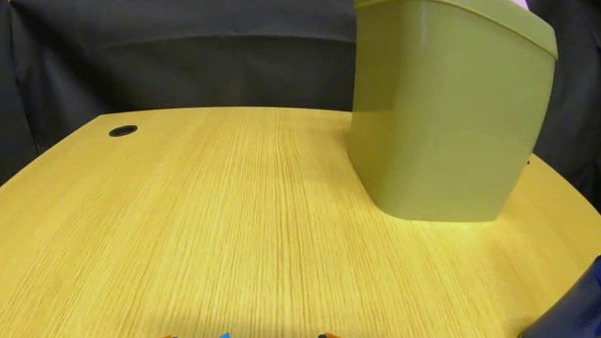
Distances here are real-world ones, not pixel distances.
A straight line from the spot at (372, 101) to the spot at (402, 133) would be 6.6 cm long.
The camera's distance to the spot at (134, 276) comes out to 17.1 cm.
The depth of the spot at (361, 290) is 18.4 cm.
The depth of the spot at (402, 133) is 23.3 cm.
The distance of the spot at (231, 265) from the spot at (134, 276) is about 7.4 cm.
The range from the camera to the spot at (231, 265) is 19.2 cm.
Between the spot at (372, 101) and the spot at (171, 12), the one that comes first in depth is the spot at (372, 101).
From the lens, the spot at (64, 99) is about 52.0 cm away.
